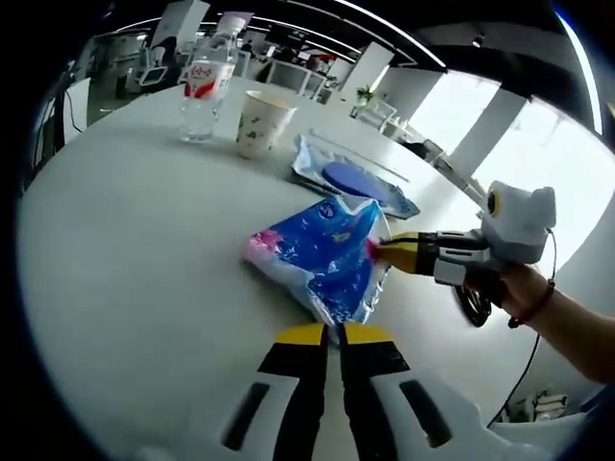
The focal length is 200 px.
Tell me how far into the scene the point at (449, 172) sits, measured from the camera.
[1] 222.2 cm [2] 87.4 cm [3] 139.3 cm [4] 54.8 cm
1
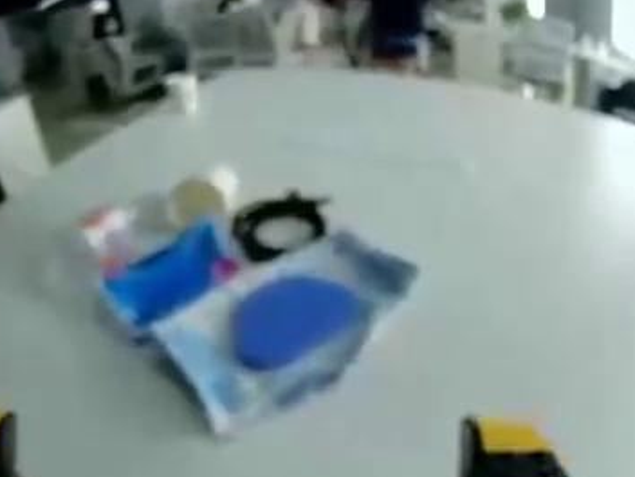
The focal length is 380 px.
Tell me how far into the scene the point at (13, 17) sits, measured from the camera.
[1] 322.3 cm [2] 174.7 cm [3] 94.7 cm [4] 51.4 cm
1
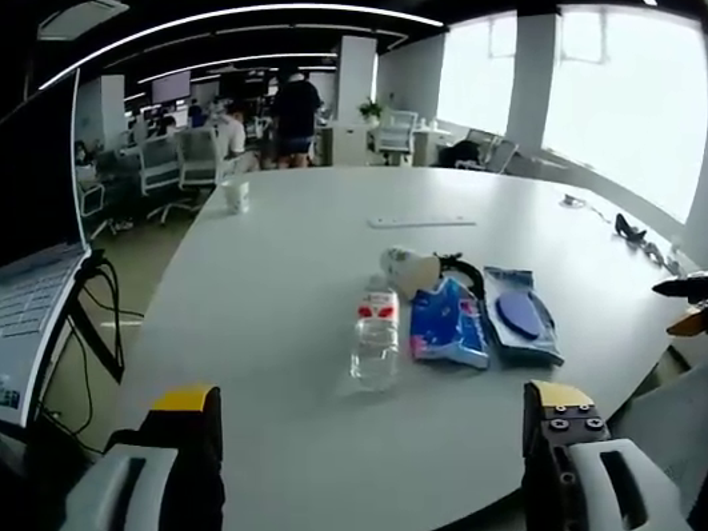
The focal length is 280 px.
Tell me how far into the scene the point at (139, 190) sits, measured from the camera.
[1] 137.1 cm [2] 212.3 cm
2
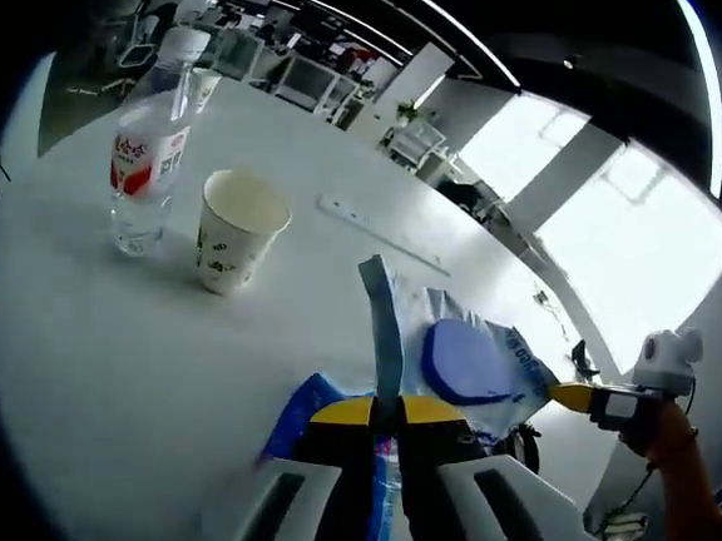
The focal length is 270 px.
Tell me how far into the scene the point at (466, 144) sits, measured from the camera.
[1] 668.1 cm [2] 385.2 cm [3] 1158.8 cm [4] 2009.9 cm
2
